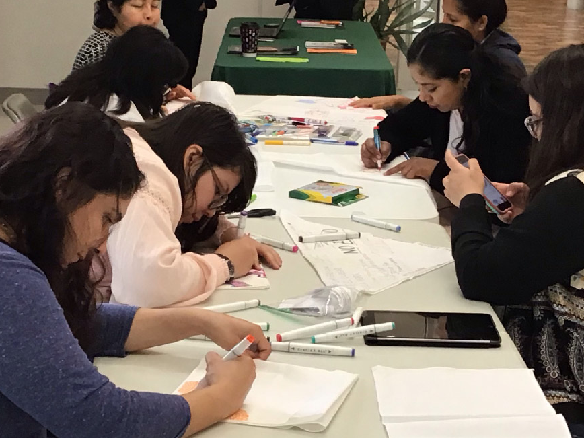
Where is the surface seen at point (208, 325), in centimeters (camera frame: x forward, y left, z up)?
(144, 14, -17)

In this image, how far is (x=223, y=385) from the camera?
1255 millimetres

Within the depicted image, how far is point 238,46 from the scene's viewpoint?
4.15m

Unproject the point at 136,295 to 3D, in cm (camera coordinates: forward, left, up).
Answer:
(158, 28, -14)

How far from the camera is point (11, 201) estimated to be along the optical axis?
108cm

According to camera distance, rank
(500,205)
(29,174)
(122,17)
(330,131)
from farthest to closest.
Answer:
(122,17)
(330,131)
(500,205)
(29,174)

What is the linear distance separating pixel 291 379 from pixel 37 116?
55cm

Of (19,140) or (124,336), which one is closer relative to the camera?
(19,140)

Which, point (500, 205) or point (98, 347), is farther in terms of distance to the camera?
point (500, 205)

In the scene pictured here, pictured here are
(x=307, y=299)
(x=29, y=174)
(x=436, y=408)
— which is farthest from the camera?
(x=307, y=299)

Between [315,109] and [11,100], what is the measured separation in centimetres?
113

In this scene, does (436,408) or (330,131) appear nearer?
(436,408)

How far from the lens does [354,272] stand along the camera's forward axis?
1.81 meters

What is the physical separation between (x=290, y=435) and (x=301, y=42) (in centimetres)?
335

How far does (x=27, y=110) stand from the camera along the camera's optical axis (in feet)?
8.98

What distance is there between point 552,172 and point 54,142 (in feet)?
3.41

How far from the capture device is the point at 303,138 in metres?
2.89

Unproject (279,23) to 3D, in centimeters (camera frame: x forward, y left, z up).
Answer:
(479, 7, 106)

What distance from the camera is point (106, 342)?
142 centimetres

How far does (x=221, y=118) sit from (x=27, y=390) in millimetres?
830

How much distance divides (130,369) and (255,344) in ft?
0.67

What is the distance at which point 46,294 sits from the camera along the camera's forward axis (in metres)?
1.05

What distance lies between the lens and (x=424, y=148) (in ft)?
10.5
